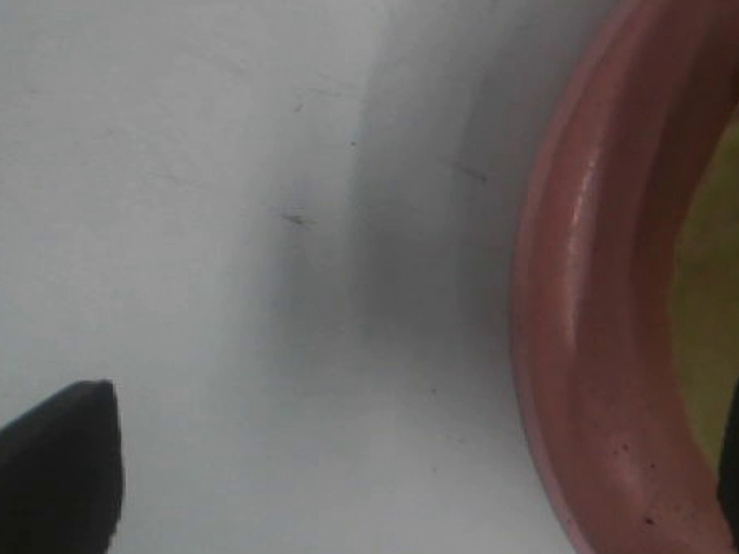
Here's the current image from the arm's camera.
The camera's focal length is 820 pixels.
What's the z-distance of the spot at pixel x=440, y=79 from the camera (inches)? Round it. It's about 7 inches away.
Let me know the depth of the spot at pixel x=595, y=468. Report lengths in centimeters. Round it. About 19 centimeters.
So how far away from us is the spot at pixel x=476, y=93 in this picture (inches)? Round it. Roughly 7 inches from the viewpoint.
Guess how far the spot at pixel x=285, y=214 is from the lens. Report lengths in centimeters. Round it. I'd say 19 centimeters.
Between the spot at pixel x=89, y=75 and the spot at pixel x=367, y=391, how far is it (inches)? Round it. Estimated: 4 inches.
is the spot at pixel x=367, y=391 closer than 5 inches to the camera no
